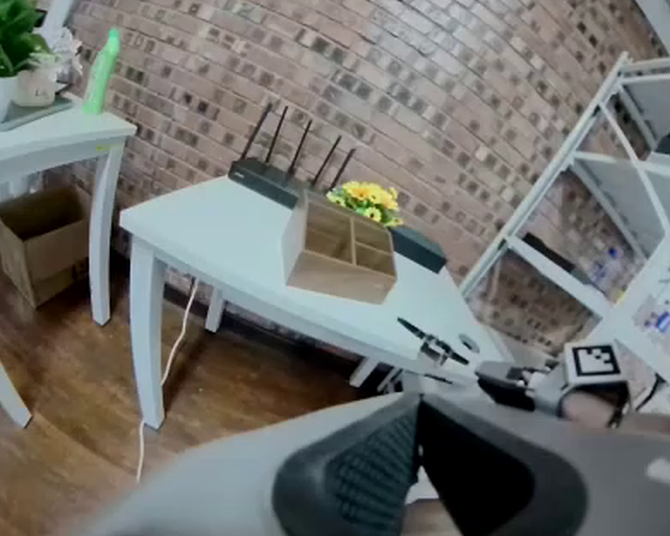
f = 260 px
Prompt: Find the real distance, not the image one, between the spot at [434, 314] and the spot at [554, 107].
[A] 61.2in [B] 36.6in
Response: B

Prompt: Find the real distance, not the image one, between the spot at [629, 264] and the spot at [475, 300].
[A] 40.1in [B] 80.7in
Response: A

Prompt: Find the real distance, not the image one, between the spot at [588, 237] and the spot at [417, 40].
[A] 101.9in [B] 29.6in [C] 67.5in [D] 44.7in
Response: D

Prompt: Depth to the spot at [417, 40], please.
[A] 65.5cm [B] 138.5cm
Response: A

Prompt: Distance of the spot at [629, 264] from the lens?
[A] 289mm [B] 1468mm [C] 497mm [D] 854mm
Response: D

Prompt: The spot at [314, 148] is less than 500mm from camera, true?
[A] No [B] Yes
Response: A

